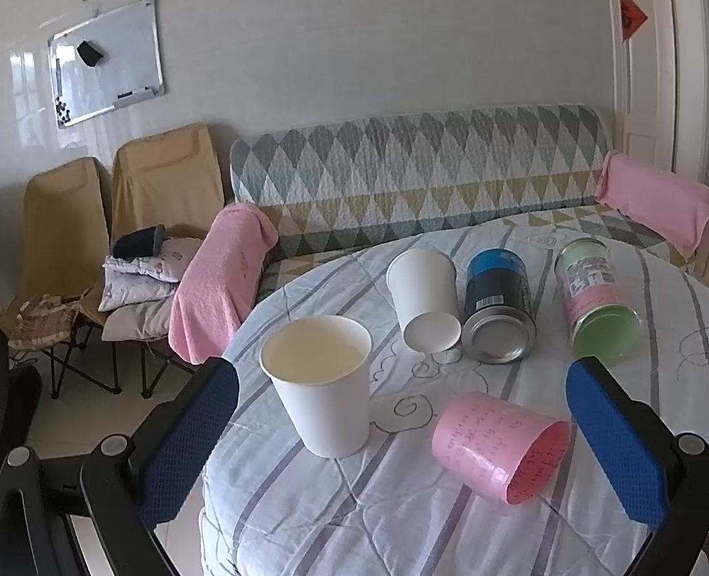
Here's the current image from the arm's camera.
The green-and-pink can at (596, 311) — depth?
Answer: I'd say 27 cm.
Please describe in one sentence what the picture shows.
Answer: A gripper faces a table covered with a striped cloth that holds white cups, cans and a pink cylindrical object, with a patterned sofa, folding chairs and a wall-mounted whiteboard in the background.
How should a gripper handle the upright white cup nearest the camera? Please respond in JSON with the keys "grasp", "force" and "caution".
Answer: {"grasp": "close the jaws on opposite sides of the cup wall", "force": "gentle", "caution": "keep the cup upright and avoid crushing its thin wall"}
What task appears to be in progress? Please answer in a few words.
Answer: Picking up or arranging tabletop objects
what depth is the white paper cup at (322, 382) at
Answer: The white paper cup at (322, 382) sits about 22 cm away.
